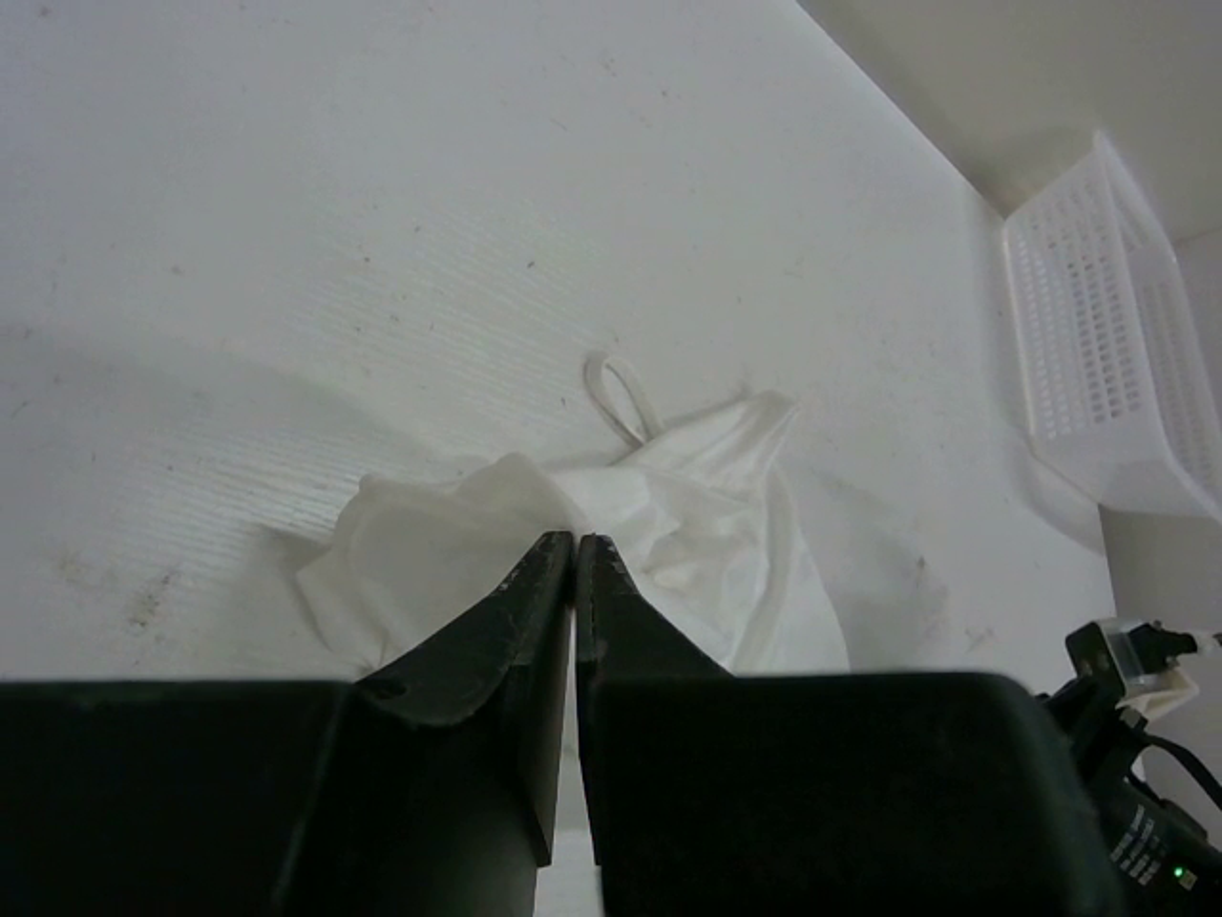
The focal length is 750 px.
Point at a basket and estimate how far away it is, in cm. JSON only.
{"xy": [1121, 415], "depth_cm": 59.8}
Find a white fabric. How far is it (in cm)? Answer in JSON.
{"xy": [697, 507], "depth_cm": 35.9}
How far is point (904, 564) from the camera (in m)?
0.483
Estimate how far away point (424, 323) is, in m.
0.294
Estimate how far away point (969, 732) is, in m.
0.032
